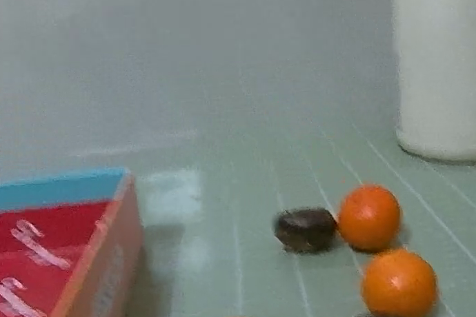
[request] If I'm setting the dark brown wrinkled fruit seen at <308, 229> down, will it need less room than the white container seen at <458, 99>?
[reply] yes
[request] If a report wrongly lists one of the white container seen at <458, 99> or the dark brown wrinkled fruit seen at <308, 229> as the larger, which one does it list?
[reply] the dark brown wrinkled fruit
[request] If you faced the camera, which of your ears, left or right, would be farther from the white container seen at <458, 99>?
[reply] right
